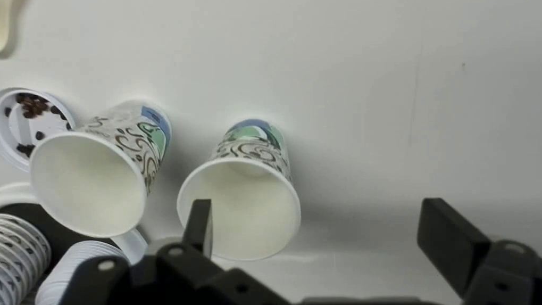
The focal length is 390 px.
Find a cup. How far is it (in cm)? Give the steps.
Location: (96, 162)
Opposite edges: (70, 229), (116, 106)
Span in pixels = √((116 − 70)² + (229 − 106)²) = 131 px
True span ≈ 10.8 cm
Distance = focal length × true span / span in pixels = 390 × 10.8 / 131 = 32.2 cm
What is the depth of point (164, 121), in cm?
36.6
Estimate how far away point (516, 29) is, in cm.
29.9
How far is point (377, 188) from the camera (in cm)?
38.2
